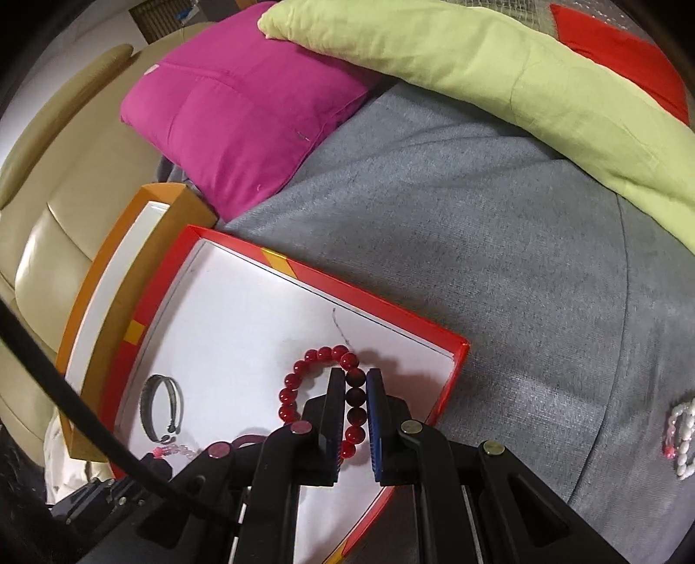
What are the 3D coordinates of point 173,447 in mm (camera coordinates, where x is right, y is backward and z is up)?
(-142, -155, -113)

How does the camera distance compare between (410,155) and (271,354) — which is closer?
(271,354)

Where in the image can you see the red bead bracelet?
(296, 380)

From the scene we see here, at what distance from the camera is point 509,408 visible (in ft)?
0.380

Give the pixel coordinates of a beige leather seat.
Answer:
[52,226]

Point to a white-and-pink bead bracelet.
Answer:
[682,438]

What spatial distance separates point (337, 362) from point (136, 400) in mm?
226

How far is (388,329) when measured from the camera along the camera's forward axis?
0.474 feet

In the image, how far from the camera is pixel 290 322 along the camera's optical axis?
0.167 meters

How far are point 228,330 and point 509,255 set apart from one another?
0.202 meters

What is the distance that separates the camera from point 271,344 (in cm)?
16.5

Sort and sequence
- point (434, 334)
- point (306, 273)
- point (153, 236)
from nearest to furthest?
1. point (434, 334)
2. point (306, 273)
3. point (153, 236)

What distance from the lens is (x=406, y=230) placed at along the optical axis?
179 millimetres

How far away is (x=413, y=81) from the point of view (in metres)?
0.186

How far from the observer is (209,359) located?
0.579 ft

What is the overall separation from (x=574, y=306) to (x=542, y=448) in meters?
0.088

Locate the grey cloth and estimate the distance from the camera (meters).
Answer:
(478, 217), 0.169 meters

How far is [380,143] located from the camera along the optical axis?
0.228 m

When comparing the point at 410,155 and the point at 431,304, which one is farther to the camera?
the point at 410,155

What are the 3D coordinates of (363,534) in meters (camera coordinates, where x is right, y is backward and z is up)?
(0.005, -0.082, -0.097)

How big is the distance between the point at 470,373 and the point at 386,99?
0.292 metres
